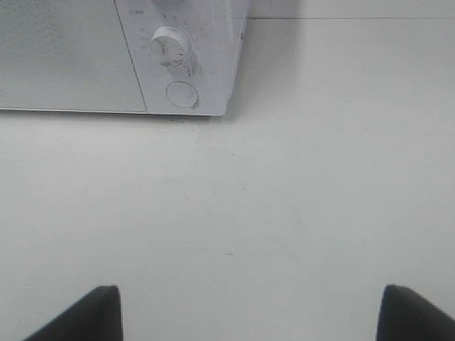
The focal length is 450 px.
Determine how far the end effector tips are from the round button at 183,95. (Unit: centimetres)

41.9 cm in a straight line.

